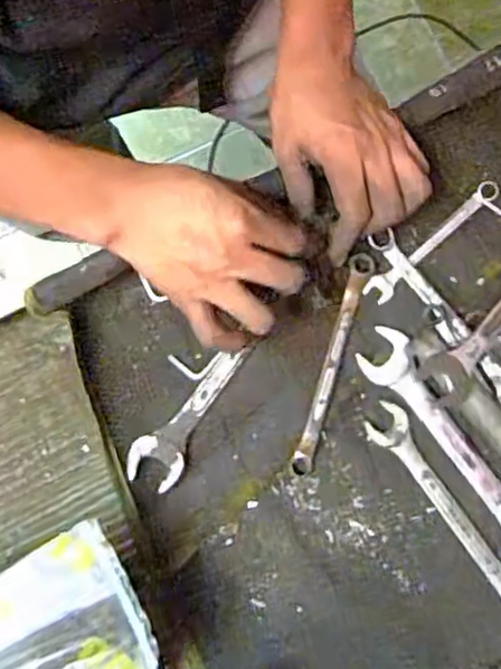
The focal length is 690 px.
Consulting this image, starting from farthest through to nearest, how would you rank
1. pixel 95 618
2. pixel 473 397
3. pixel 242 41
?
pixel 242 41
pixel 473 397
pixel 95 618

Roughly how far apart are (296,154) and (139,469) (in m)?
0.242

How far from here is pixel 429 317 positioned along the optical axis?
0.485 metres

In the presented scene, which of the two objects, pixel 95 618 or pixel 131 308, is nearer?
pixel 95 618

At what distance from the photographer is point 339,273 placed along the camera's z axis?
1.615 feet

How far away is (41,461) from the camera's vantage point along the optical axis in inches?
19.76

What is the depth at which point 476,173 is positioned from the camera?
49.7cm

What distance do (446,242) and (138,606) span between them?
1.039 feet

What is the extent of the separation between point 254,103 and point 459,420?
1.071ft

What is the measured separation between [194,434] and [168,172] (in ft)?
0.607

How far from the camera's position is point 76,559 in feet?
1.383

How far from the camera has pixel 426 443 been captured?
48.7 centimetres

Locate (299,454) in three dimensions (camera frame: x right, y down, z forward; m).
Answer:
(0.034, 0.081, 0.486)

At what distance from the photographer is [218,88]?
52.9 cm

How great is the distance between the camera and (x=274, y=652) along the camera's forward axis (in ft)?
1.570

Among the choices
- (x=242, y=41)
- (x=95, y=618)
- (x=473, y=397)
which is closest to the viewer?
(x=95, y=618)

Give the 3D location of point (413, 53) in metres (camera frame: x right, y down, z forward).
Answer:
(0.324, -0.559, 1.301)

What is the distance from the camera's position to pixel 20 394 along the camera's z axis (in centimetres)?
50.6

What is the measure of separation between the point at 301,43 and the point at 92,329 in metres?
0.252

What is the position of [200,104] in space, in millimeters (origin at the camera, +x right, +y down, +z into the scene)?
(-40, -186, 539)

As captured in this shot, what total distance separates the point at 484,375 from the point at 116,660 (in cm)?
28.8

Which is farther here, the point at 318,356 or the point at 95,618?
the point at 318,356
